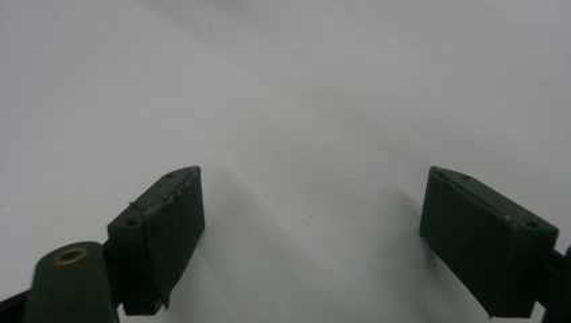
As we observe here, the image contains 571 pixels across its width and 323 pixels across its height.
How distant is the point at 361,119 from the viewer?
136 mm

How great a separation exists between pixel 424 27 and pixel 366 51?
1.49 inches

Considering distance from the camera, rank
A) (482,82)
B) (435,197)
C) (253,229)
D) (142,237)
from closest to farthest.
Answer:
(142,237), (435,197), (253,229), (482,82)

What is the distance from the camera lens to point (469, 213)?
7.3 cm

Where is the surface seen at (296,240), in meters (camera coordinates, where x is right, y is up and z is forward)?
(0.005, -0.031, 0.115)

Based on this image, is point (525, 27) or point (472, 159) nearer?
point (472, 159)

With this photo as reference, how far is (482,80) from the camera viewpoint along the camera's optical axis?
0.470 feet

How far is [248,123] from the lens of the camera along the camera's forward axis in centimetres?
13.7

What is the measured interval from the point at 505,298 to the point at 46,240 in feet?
0.508

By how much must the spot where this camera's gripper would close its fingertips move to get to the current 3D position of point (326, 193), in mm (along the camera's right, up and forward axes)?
(9, -7, 10)

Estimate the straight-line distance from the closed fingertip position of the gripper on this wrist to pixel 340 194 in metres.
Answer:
0.019

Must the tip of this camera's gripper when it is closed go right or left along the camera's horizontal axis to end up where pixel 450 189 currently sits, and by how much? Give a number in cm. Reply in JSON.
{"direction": "right", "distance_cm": 3.7}

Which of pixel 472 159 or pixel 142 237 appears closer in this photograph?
pixel 142 237

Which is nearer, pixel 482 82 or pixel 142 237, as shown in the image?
pixel 142 237

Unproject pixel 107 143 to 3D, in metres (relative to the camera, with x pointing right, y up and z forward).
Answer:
(-0.082, 0.008, 0.134)

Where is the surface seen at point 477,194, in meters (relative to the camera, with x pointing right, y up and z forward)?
(0.048, -0.008, 0.073)

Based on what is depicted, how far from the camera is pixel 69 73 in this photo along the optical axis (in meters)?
0.151

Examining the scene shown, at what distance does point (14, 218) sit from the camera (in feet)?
0.398

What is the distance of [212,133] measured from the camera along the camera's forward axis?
0.134m

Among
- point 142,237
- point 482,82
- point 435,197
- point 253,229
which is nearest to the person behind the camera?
point 142,237

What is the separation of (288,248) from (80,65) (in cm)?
14.4

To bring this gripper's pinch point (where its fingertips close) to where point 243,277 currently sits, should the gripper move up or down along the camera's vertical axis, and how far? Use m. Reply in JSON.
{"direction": "down", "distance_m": 0.037}

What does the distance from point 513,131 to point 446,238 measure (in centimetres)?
8.4

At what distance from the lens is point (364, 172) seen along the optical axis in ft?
0.412

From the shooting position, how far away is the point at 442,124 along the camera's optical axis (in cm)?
13.4

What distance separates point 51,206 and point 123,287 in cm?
8.6

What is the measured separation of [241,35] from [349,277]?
131 millimetres
